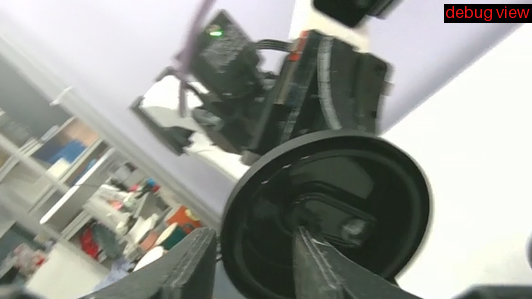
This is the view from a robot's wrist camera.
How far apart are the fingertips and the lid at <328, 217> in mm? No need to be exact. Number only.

34

